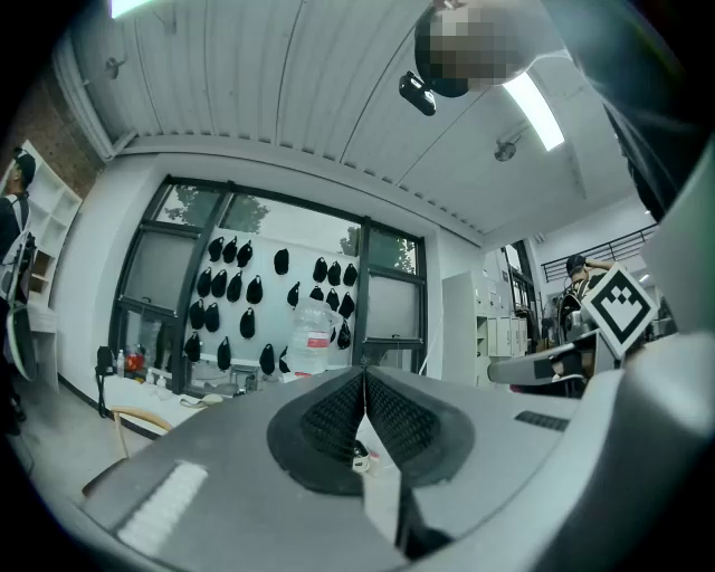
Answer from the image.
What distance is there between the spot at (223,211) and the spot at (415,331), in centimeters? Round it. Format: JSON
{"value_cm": 262}
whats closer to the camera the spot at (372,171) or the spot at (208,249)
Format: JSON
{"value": "spot at (208,249)"}
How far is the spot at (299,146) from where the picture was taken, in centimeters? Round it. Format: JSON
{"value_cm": 140}
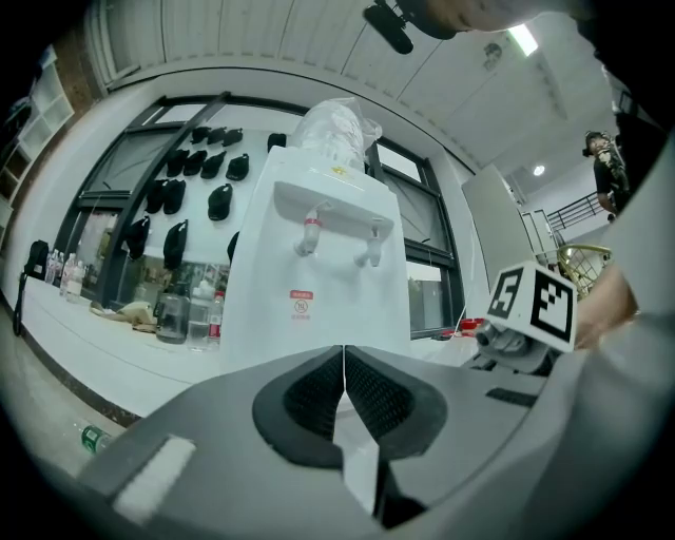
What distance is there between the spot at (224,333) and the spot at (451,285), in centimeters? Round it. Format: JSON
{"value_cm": 174}
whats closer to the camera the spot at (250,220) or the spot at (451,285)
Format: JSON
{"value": "spot at (250,220)"}
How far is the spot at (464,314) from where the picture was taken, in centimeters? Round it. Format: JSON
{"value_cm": 120}
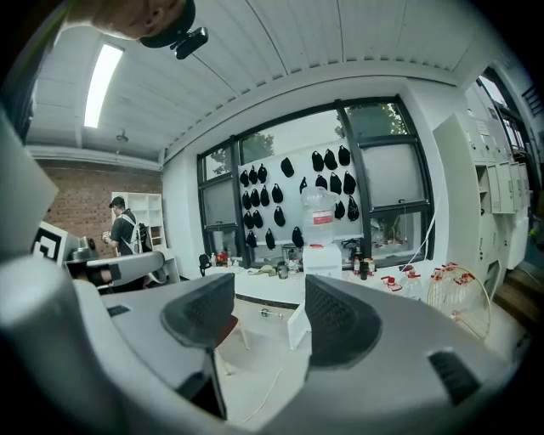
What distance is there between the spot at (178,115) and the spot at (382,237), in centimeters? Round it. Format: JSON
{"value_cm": 330}
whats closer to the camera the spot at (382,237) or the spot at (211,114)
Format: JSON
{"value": "spot at (382,237)"}
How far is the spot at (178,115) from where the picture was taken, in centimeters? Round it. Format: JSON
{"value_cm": 141}
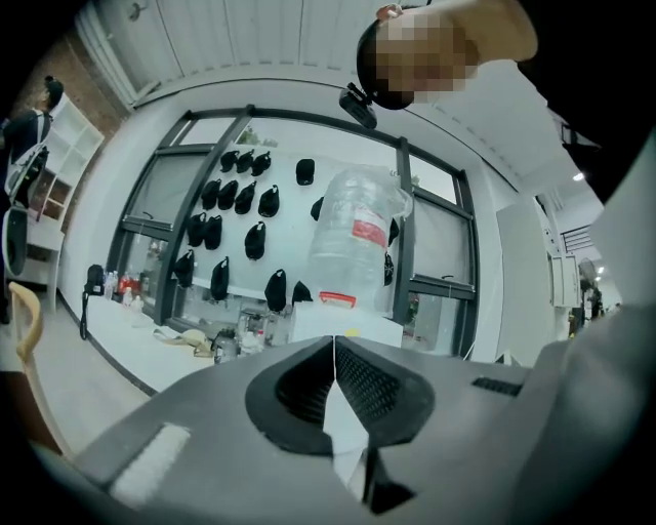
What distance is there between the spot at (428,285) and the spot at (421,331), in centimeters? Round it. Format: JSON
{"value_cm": 42}
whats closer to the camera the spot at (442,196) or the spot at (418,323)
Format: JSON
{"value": "spot at (418,323)"}
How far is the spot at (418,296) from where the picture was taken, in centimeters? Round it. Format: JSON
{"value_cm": 116}
